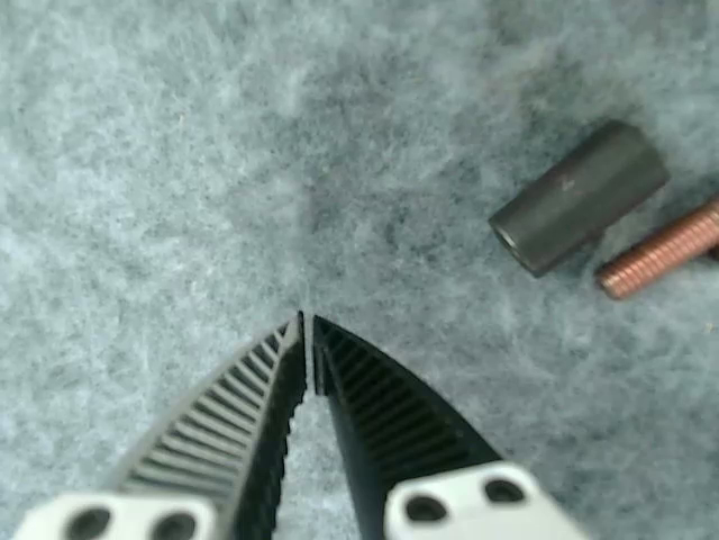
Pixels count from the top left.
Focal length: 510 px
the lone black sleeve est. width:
17 millimeters
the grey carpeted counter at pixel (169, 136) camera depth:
120 millimeters
